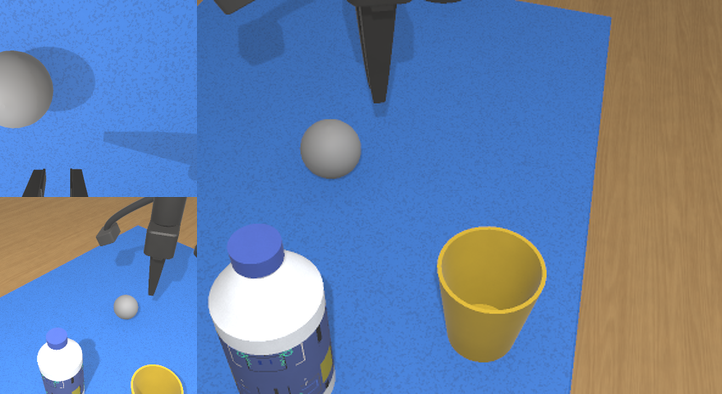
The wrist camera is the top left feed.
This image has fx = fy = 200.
1. Does the hand have to go higher or lower in its camera image to point at the ball?
up
2. Relative to the gripper, is the ball on the left?
yep
3. In gripper-forward terms, how far away is the ball from the tips? (in cm)
0.9
